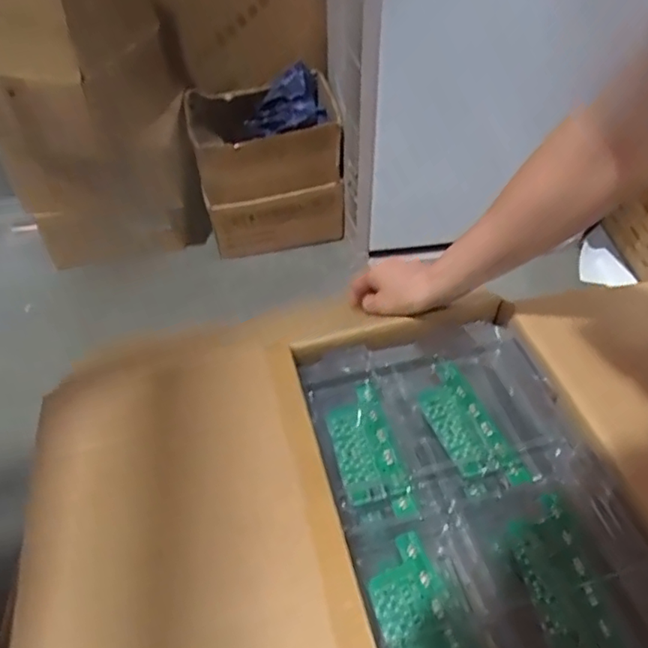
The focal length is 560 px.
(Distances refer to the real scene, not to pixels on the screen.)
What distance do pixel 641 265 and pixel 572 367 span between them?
96.6 cm

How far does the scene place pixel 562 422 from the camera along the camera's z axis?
0.51 m

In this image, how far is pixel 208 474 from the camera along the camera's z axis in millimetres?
519

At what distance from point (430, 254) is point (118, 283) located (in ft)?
2.49

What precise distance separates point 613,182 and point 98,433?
1.523 ft

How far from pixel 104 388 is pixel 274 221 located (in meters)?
0.89

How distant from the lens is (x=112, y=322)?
1.43 m

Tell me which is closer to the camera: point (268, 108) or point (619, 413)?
point (619, 413)

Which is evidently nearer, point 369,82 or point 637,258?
point 369,82

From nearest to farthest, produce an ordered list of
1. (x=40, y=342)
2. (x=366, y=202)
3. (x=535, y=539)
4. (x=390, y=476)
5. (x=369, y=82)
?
(x=535, y=539) < (x=390, y=476) < (x=369, y=82) < (x=366, y=202) < (x=40, y=342)

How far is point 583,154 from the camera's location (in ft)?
1.41

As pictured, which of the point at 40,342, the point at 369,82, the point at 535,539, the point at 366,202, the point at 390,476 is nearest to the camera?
the point at 535,539

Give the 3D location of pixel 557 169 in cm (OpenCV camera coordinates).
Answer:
(18.5, -12.2, 44.2)

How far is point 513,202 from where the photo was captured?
0.48 metres

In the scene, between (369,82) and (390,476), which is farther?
(369,82)

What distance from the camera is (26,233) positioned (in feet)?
4.89

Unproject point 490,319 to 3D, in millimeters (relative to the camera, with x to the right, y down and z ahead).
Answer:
(179, -5, 603)

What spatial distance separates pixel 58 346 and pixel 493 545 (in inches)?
47.22

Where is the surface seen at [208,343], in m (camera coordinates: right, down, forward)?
(-0.128, 0.022, 0.620)

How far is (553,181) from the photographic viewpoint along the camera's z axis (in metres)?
0.45

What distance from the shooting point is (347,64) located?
1.14m

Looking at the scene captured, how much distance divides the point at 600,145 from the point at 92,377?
1.565 feet

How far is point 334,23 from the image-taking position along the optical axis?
1.13 metres
